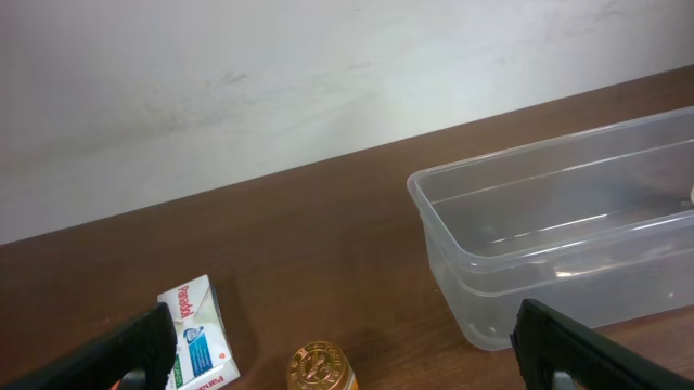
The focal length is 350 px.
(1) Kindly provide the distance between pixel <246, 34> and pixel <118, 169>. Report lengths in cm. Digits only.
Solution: 30.8
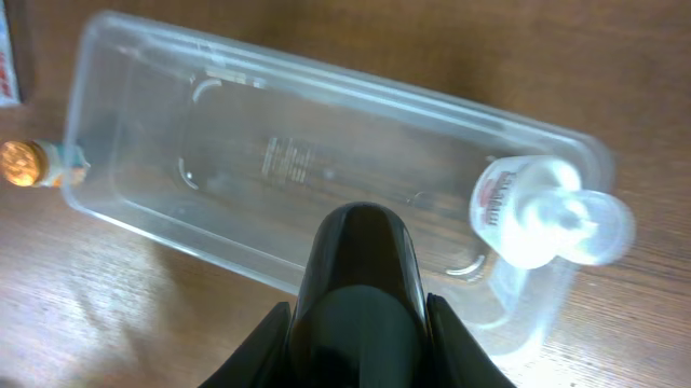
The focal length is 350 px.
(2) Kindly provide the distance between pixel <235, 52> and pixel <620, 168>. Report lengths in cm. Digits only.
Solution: 32.6
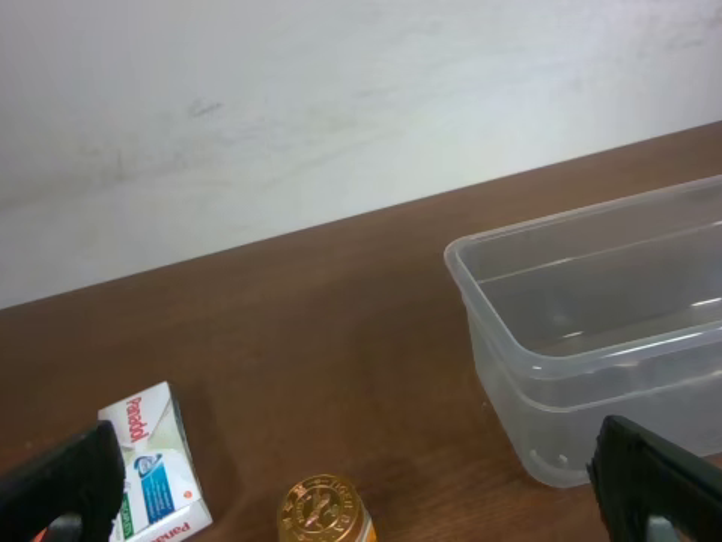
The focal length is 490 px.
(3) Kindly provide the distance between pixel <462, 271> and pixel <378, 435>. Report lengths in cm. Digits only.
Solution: 12.1
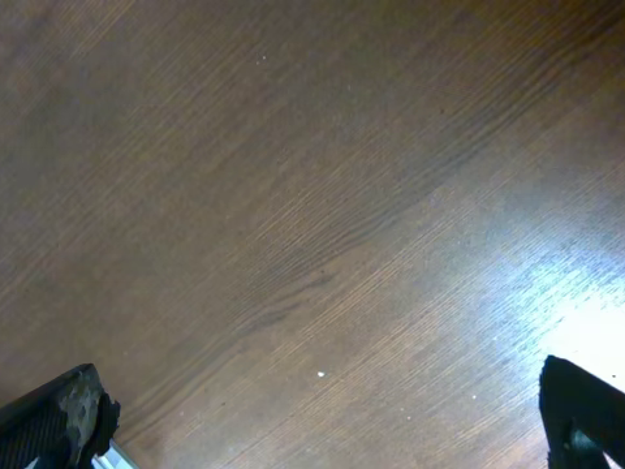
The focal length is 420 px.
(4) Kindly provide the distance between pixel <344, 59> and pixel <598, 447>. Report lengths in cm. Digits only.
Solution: 31.5
